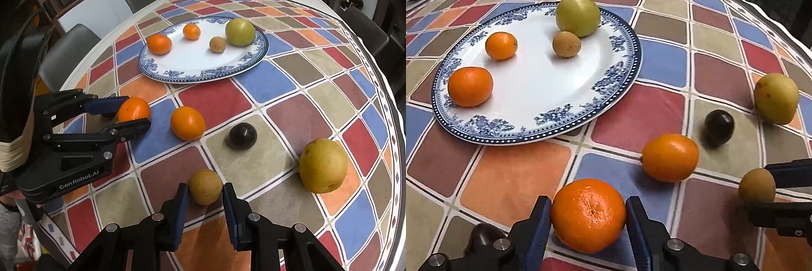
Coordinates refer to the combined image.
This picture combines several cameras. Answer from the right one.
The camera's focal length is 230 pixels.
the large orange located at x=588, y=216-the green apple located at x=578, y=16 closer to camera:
the large orange
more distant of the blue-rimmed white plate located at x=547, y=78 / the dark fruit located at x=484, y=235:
the blue-rimmed white plate
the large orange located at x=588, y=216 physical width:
37 millimetres
